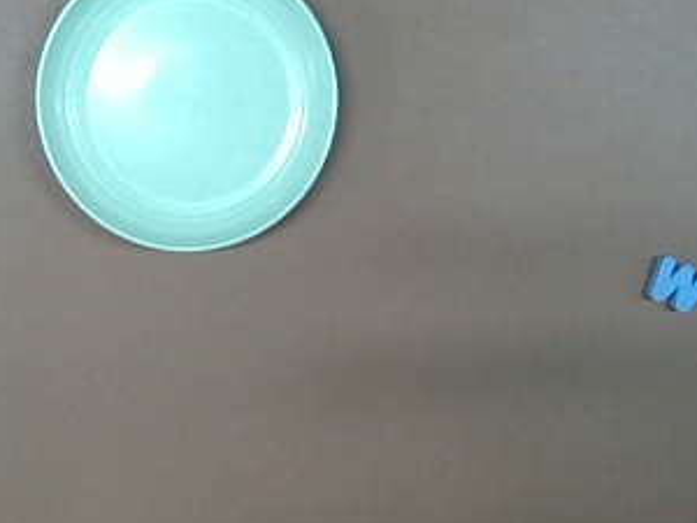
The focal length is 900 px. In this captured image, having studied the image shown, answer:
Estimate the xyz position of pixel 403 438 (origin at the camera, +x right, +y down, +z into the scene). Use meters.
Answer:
(0.038, 0.129, 0.669)

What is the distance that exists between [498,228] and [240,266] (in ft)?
0.601

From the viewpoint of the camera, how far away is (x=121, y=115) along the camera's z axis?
60.1 centimetres

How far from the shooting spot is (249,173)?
618mm

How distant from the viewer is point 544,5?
25.01 inches

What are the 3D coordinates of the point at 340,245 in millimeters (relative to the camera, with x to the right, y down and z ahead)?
(-7, -11, 641)

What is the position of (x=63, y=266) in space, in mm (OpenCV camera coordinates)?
(-201, 3, 616)

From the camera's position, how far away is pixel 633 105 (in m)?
0.654

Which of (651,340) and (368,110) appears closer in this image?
(368,110)

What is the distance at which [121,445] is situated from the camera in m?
0.642

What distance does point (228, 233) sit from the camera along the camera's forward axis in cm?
61.0

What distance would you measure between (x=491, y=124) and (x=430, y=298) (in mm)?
128

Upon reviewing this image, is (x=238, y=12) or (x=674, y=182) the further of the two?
(x=674, y=182)

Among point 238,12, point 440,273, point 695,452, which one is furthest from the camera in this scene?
point 695,452

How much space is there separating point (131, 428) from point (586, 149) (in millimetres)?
378

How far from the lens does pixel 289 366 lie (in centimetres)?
64.9

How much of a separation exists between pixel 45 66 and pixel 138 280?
0.160 metres

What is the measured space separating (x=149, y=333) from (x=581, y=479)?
33.6 centimetres

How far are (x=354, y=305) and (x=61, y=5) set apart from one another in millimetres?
290

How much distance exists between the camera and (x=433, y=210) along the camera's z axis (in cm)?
64.6

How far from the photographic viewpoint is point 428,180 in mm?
643

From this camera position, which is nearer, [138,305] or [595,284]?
[138,305]

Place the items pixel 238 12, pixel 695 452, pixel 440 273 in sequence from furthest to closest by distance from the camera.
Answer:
pixel 695 452
pixel 440 273
pixel 238 12
